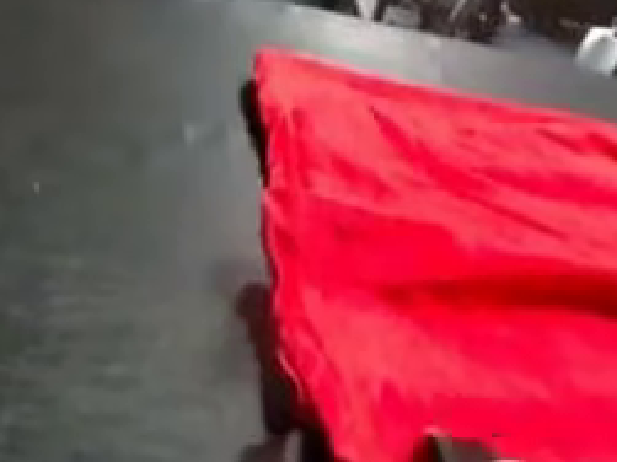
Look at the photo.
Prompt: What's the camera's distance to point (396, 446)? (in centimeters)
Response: 24.3 centimeters

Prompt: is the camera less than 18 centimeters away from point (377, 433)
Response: No

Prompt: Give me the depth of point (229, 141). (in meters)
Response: 0.384 meters

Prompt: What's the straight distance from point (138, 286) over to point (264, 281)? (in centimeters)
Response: 4.5 centimeters

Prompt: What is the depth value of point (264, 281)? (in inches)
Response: 11.6 inches

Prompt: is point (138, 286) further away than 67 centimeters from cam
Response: No

